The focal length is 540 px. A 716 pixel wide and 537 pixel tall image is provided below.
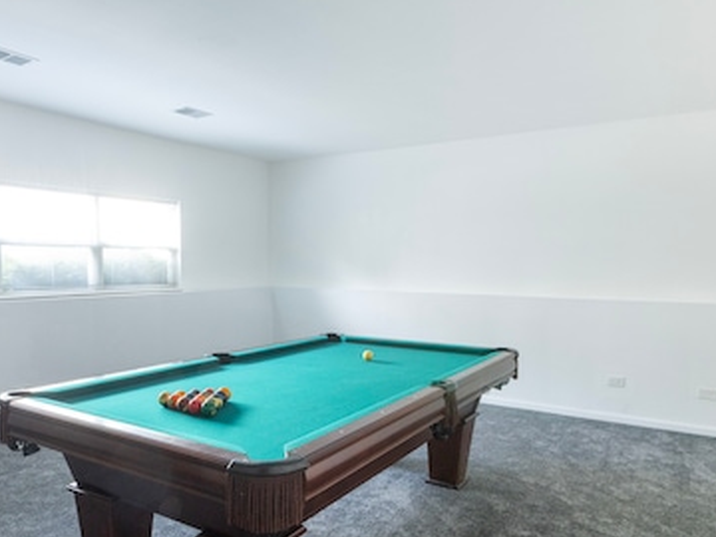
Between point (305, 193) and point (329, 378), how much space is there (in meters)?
3.84

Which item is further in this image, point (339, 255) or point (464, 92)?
point (339, 255)

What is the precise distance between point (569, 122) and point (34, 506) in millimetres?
4695

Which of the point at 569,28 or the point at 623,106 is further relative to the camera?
the point at 623,106

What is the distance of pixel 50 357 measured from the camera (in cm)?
391

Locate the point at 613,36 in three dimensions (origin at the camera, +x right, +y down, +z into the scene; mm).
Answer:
(1263, -1157, 3008)

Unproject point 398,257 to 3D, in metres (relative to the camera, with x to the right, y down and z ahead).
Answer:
(0.38, -0.10, 5.68)

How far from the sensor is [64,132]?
13.7ft

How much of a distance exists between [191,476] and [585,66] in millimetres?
3200

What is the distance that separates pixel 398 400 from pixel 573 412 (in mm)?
3240

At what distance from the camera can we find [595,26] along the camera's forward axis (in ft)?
9.43

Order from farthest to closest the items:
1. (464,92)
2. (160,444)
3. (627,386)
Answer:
(627,386)
(464,92)
(160,444)

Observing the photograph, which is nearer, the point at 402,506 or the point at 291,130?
the point at 402,506

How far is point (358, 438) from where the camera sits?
171 centimetres

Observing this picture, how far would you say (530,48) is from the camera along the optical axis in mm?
3149

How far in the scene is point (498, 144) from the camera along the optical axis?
5178 mm

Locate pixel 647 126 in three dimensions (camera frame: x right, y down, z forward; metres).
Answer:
(2.22, -1.09, 4.64)

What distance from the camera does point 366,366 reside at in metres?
2.98

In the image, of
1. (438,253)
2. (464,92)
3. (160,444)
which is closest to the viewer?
(160,444)

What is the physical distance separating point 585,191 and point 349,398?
135 inches

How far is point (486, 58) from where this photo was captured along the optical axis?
129 inches

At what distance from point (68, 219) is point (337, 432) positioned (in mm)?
3601

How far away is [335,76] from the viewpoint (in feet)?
11.4
